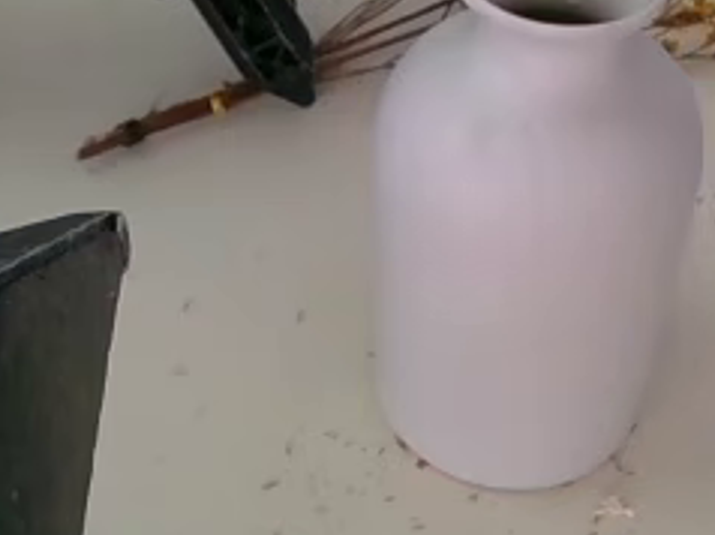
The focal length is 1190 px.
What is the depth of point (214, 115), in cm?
41.9
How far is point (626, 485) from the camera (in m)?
0.310
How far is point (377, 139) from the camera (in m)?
0.273
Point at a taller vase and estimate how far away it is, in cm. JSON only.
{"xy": [536, 121], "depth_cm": 24.1}
